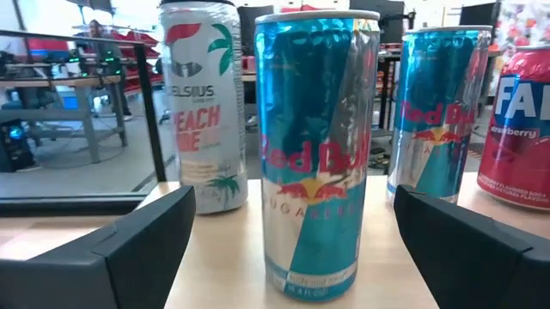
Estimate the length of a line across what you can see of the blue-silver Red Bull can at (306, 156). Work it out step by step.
Real size ≈ 4.7 cm
Edges: (261, 156), (368, 156)
Size in pixels = 368 - 261 = 107 px
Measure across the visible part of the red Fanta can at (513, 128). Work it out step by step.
Real size ≈ 11.4 cm
Edges: (513, 55), (513, 203)
Size in pixels = 203 - 55 = 148 px
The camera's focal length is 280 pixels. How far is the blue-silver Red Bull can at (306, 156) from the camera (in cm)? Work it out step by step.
Depth = focal length × real size / size in pixels = 280 × 4.7 / 107 = 12.3 cm
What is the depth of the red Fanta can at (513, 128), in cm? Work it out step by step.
Depth = focal length × real size / size in pixels = 280 × 11.4 / 148 = 21.6 cm
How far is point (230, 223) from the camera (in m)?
0.212
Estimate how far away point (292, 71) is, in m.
0.103
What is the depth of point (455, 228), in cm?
7.6
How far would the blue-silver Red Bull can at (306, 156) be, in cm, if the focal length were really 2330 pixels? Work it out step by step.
Depth = focal length × real size / size in pixels = 2330 × 4.7 / 107 = 102.3 cm
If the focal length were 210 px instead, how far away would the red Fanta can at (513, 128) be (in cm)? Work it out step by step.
Depth = focal length × real size / size in pixels = 210 × 11.4 / 148 = 16.2 cm
